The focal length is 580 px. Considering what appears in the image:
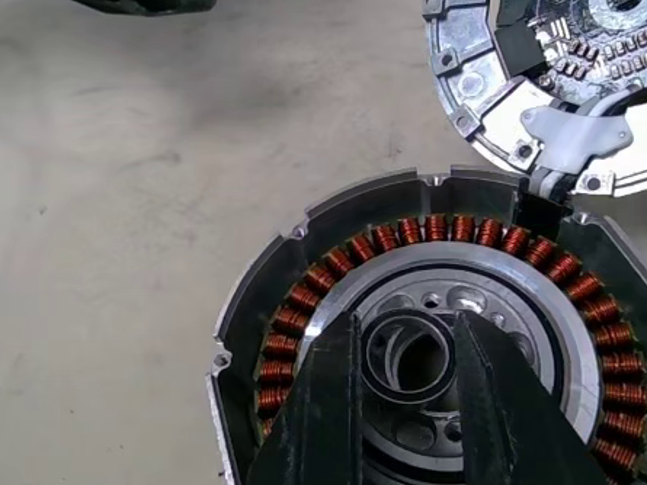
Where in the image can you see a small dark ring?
[407,397]

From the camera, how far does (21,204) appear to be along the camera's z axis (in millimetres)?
199

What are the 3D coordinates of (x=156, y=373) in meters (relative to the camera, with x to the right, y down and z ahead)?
(-0.043, 0.034, 0.151)

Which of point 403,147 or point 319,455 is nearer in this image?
point 319,455

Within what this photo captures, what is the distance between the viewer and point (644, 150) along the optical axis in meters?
0.11

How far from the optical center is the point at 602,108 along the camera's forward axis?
11.4cm

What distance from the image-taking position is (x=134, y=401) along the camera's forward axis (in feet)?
0.48

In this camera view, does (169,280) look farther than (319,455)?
Yes

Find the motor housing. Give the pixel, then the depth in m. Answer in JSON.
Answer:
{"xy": [585, 349], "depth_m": 0.102}

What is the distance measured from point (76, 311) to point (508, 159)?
126 mm

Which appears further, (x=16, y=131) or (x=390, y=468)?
(x=16, y=131)

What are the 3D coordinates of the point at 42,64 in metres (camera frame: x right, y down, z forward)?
(-0.117, -0.074, 0.243)

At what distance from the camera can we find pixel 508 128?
0.12 m

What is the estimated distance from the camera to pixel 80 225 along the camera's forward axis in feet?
0.62

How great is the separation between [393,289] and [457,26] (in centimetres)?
6.4

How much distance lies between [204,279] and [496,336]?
10.1 centimetres

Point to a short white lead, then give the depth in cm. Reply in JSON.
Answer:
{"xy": [599, 105], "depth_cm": 11.4}

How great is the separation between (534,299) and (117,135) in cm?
16.0

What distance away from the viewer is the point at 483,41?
0.420 feet

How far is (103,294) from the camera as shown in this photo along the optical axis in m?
0.17
